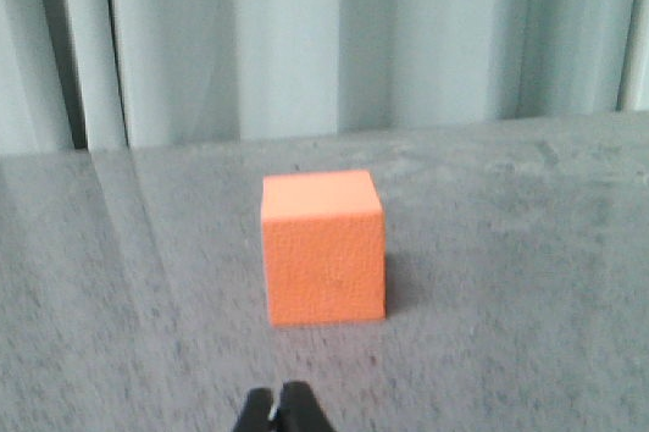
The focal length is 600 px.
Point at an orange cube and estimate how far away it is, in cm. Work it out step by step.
Location: (322, 219)
Opposite edges: (264, 251), (385, 243)
Size in pixels = sqrt((385 - 264)^2 + (251 - 243)^2) = 121 px
Physical size ≈ 5.8 cm
Depth = focal length * physical size / size in pixels = 600 * 5.8 / 121 = 28.8 cm
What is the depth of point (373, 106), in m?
0.65
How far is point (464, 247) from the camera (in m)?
0.38
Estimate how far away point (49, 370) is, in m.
0.29
